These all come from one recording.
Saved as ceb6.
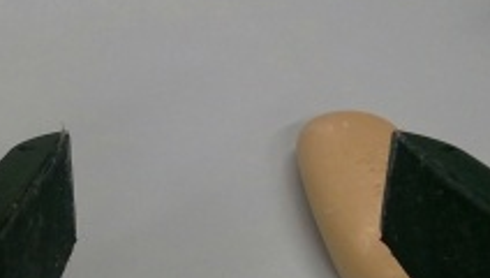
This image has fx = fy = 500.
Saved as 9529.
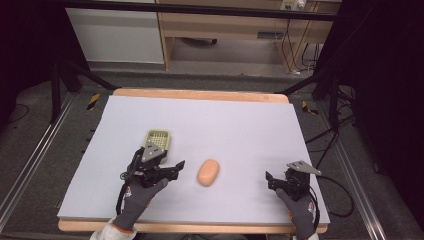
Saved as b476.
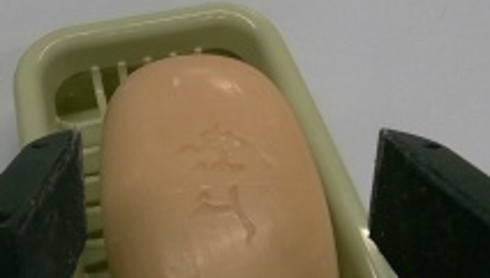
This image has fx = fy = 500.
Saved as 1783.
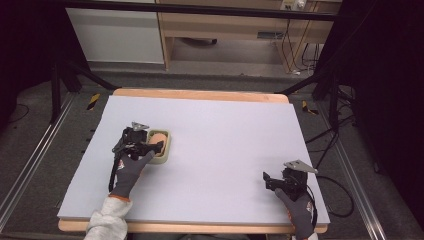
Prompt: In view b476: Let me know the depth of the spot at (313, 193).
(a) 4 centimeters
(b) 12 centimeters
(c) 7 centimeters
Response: b

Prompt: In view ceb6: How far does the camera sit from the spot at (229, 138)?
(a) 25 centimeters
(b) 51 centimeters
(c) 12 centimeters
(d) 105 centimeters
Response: a

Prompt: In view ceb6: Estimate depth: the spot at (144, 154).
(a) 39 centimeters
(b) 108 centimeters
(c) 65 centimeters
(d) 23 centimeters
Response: d

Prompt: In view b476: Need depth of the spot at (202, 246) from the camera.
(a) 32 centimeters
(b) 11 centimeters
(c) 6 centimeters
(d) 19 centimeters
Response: b

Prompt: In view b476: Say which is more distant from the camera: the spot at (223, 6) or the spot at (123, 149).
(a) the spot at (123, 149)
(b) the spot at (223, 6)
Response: b

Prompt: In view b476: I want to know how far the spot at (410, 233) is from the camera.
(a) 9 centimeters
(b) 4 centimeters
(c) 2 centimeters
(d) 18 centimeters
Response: a

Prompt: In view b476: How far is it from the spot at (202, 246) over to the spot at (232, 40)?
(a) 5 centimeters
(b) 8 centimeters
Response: b

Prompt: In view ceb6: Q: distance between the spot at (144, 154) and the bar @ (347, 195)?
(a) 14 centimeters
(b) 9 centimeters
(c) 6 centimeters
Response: b

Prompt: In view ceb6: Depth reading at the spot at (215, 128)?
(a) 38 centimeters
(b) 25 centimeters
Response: b

